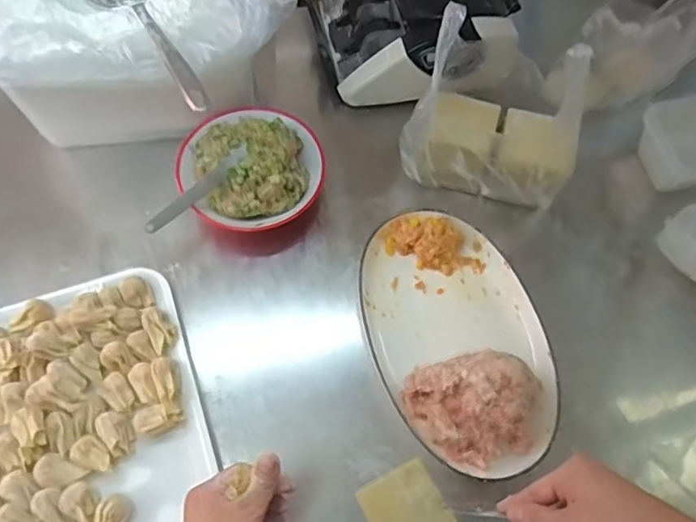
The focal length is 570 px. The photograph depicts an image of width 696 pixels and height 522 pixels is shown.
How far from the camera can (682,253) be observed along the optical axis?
2.287 ft

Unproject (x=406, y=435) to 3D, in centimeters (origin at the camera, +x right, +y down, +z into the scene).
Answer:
(6.3, 19.0, 62.2)

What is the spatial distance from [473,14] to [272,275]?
0.418 m

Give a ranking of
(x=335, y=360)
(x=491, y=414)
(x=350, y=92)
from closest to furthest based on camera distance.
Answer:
(x=491, y=414) → (x=335, y=360) → (x=350, y=92)

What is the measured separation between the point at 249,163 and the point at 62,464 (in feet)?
1.209

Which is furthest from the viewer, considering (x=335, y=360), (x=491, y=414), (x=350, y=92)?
(x=350, y=92)

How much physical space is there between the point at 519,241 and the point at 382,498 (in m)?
0.367

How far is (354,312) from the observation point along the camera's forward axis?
2.230 feet

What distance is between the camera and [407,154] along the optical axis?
0.717 meters

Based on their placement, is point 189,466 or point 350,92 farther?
point 350,92

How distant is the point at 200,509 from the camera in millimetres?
472

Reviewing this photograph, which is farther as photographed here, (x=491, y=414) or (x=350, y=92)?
(x=350, y=92)

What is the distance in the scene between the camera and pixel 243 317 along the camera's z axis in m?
0.681

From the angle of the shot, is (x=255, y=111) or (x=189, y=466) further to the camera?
(x=255, y=111)

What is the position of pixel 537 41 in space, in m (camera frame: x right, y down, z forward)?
(0.425, -0.491, 1.273)

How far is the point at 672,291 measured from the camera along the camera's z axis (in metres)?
0.725

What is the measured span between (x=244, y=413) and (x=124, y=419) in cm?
12.4

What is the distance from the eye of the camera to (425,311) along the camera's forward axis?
67.7cm

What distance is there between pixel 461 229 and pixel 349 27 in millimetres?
352

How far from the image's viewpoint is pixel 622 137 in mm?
809

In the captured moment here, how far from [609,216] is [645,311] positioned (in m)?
0.136

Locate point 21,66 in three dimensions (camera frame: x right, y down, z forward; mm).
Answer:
(-326, -194, 581)

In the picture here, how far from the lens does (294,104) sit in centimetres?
123.3
